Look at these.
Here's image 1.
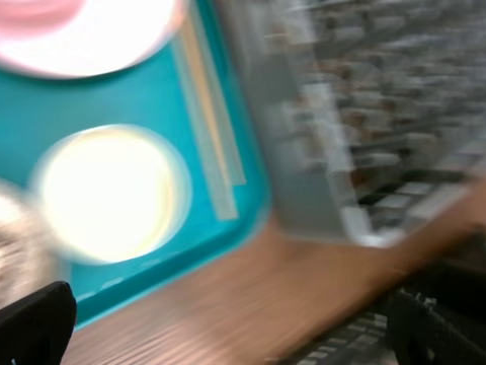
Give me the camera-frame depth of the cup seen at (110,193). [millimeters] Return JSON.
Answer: {"estimate_mm": 259}
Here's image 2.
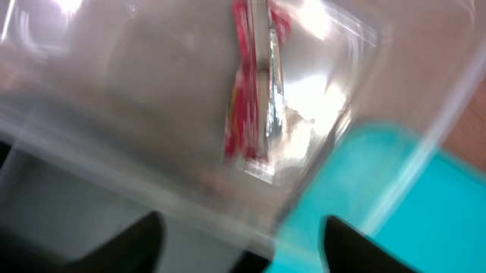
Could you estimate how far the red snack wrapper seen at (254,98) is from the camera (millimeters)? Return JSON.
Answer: {"estimate_mm": 230}
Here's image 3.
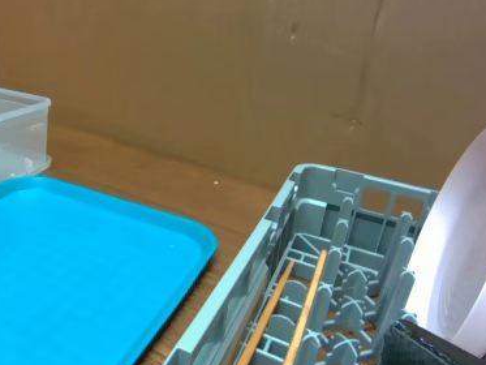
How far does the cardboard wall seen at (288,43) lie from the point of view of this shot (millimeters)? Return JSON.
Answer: {"estimate_mm": 600}
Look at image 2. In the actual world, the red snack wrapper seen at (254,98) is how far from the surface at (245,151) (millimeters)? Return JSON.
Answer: {"estimate_mm": 51}
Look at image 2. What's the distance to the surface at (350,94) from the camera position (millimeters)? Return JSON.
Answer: {"estimate_mm": 236}
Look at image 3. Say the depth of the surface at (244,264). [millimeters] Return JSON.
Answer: {"estimate_mm": 283}
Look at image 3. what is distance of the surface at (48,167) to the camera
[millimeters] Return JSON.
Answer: {"estimate_mm": 620}
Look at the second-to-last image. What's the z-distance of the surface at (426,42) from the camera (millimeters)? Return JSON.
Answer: {"estimate_mm": 230}
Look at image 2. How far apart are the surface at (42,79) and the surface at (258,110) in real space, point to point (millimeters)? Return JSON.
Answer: {"estimate_mm": 198}
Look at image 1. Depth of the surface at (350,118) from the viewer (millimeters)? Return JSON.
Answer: {"estimate_mm": 362}
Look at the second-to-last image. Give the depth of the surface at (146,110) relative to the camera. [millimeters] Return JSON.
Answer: {"estimate_mm": 231}
